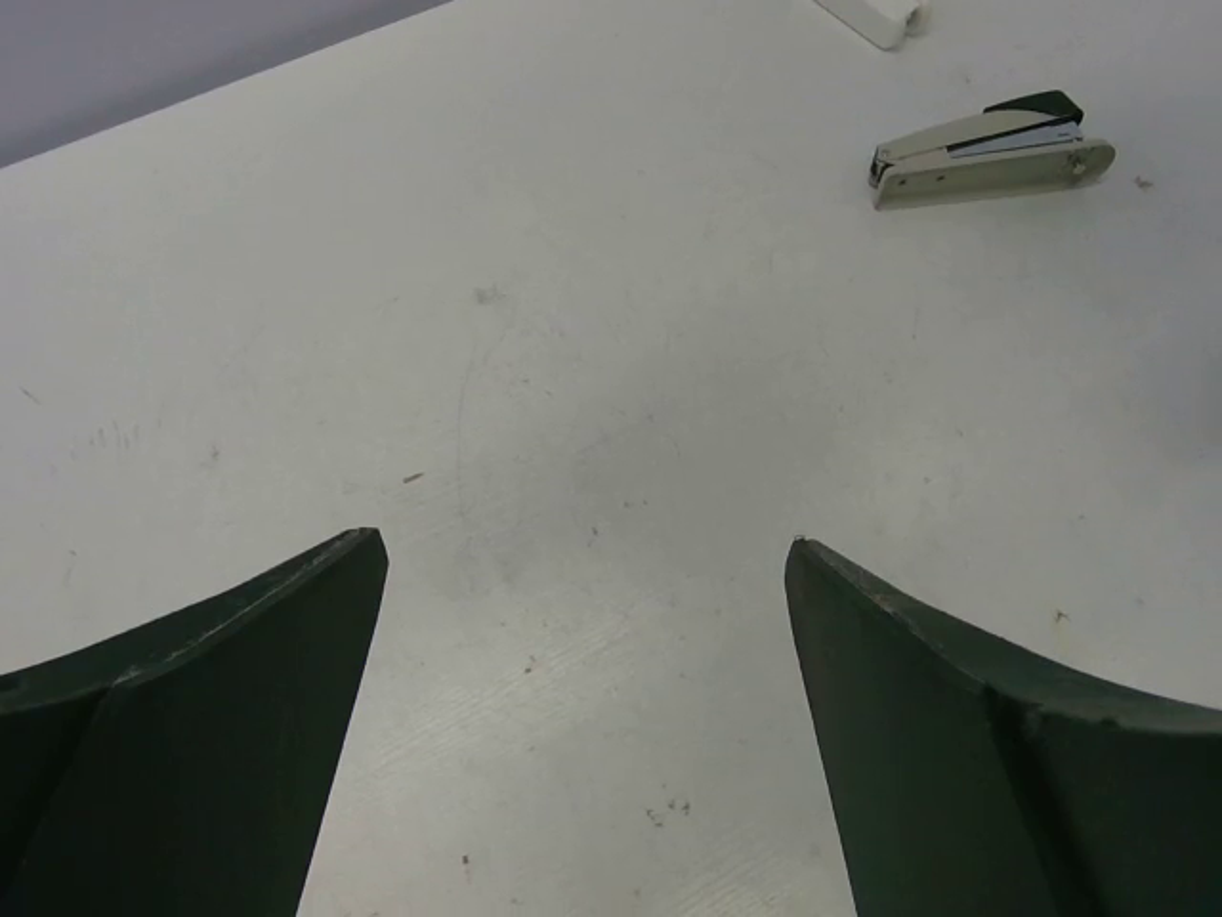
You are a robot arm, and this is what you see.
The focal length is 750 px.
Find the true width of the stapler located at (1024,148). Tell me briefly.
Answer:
The span of the stapler located at (1024,148) from edge to edge is 5.3 cm.
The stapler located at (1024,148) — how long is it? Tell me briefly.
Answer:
Tip to tip, the stapler located at (1024,148) measures about 14.2 cm.
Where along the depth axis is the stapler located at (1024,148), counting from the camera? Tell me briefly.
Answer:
The stapler located at (1024,148) is at a depth of 48.8 cm.
